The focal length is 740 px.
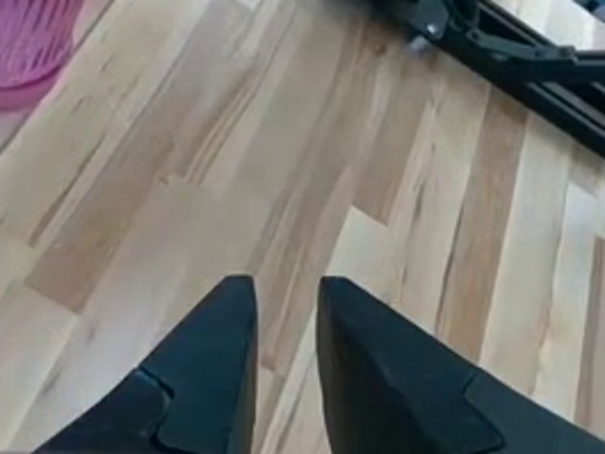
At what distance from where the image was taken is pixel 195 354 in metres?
0.08

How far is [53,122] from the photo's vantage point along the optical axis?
463mm

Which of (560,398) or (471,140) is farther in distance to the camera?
(471,140)

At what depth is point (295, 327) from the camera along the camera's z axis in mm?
493

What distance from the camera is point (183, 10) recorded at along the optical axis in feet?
1.81

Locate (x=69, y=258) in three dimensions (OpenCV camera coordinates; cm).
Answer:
(-14.0, 1.9, 43.5)

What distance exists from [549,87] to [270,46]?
0.28 metres

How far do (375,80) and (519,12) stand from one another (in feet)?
0.72

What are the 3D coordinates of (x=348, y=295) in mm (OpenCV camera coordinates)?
(6, 9, 100)

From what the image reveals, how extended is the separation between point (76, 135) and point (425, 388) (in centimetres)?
43.1

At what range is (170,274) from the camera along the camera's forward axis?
0.46 metres

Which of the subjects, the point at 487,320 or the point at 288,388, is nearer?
the point at 288,388

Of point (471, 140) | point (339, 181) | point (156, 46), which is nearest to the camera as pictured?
point (156, 46)

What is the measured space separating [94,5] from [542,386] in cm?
42.6

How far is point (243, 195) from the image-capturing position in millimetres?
512

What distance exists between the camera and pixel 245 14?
579 mm

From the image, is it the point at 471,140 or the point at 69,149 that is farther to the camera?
the point at 471,140

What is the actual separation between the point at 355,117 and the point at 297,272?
0.15 meters

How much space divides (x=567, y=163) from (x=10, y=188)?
1.618 feet

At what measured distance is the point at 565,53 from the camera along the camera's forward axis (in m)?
0.66

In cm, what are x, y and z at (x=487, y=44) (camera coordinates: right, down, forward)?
(16.4, -16.4, 67.1)

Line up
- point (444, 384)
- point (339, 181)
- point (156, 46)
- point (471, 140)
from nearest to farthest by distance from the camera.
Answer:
point (444, 384) → point (156, 46) → point (339, 181) → point (471, 140)

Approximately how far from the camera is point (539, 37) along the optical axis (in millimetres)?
720
